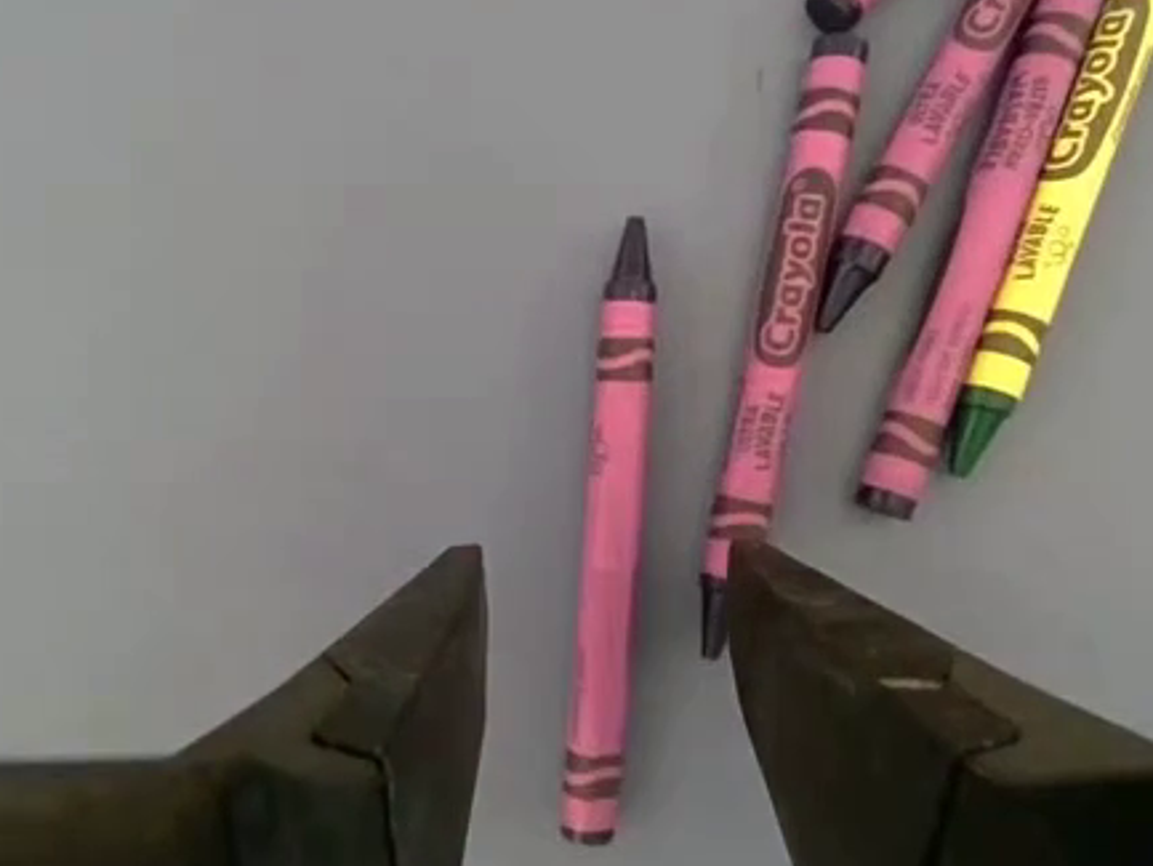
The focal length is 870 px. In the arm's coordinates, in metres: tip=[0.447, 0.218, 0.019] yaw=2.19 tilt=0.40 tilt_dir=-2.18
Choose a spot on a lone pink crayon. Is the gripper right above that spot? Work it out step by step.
Lone pink crayon: pixel (605, 528)
Spot straight below the gripper: (600, 582)
Error right in the image ≈ 0.002 m
Error up in the image ≈ 0.007 m
Image right, in the arm's axes = (cos(yaw), sin(yaw)) = (cos(2.19), sin(2.19)) = (-0.580, 0.814)
Image up, in the arm's axes = (-sin(yaw), cos(yaw)) = (-0.814, -0.580)
Move = error right × image right + error up × image up = 0.002 × (-0.580, 0.814) + 0.007 × (-0.814, -0.580) = (-0.007, -0.002) m
Goal = tip + move = (0.447, 0.218) + (-0.007, -0.002) = (0.440, 0.216) m
Length of the move = √((-0.007)² + (-0.002)²) = 0.007 m
Lined up (within 0.02 m)? 0.007 < 0.02, so yes
